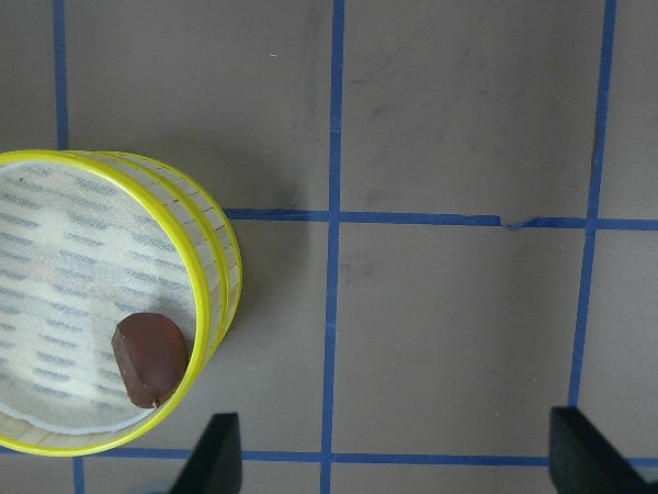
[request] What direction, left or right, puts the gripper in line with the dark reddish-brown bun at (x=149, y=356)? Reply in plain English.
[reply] Aligning the TCP with the dark reddish-brown bun at (x=149, y=356) requires a shift to the left.
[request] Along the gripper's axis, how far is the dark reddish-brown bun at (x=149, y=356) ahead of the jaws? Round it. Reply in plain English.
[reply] For the fingertips to be even with the dark reddish-brown bun at (x=149, y=356), the arm must advance 0.19m.
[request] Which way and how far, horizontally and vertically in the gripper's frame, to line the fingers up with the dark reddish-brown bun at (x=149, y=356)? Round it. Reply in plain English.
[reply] To line the gripper up with the dark reddish-brown bun at (x=149, y=356) in its own frame, it should move 0.15m left and 0.05m down.
